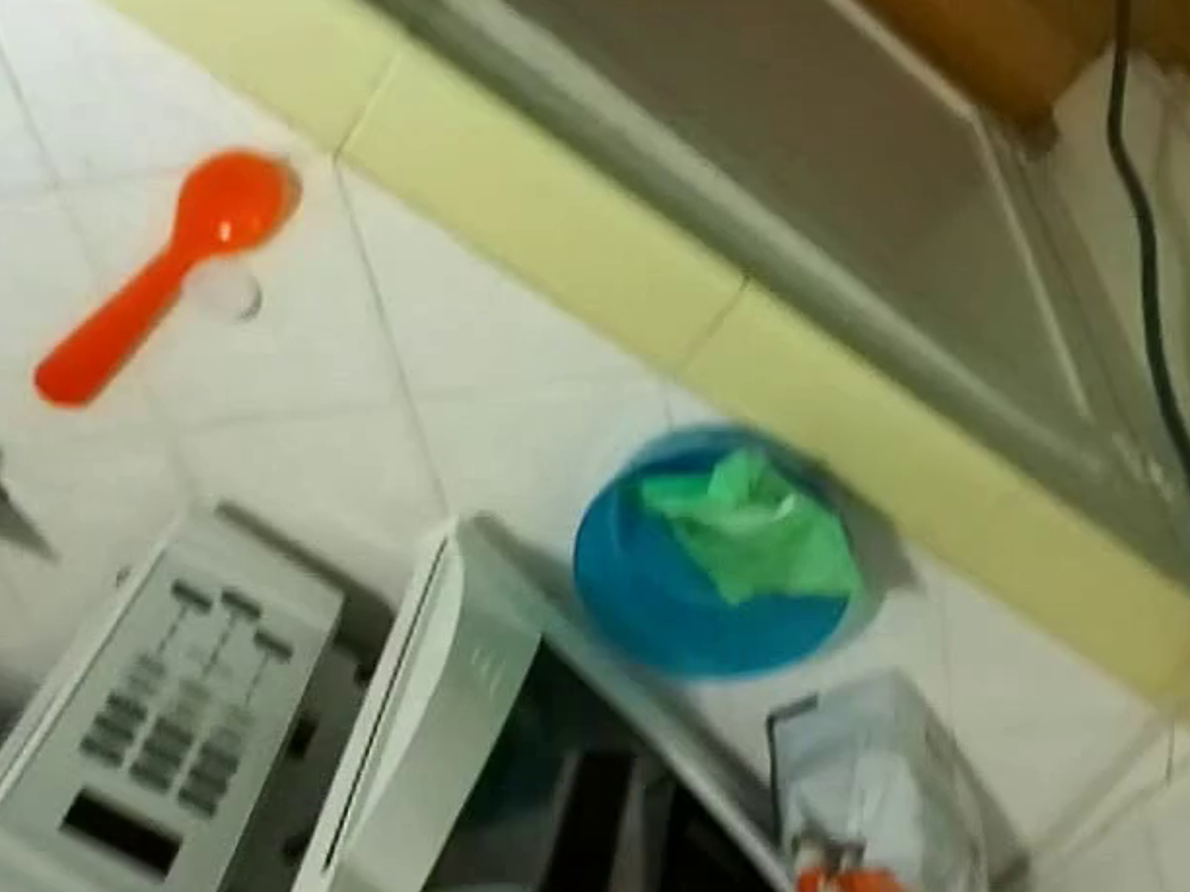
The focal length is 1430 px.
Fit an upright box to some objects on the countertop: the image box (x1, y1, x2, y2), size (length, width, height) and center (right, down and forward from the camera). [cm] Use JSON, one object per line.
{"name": "blue plastic bowl", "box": [574, 428, 852, 678], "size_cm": [11.7, 10.6, 2.2], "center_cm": [5.2, 5.7, 64.4]}

